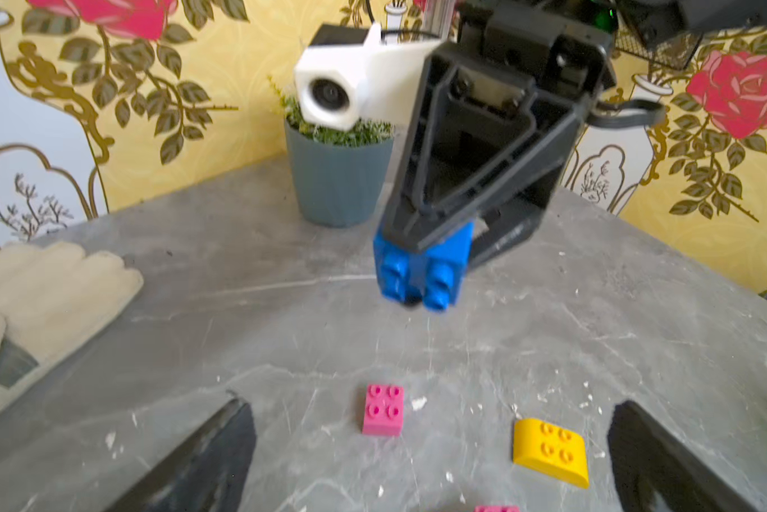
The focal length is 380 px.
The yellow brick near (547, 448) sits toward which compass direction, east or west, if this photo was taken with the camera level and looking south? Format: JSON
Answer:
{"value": "west"}
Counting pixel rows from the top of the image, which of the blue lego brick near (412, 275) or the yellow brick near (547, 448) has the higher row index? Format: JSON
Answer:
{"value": "the yellow brick"}
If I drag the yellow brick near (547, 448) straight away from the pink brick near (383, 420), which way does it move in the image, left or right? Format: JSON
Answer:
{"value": "right"}
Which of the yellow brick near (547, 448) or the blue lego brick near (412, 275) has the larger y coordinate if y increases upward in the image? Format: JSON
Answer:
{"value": "the blue lego brick"}
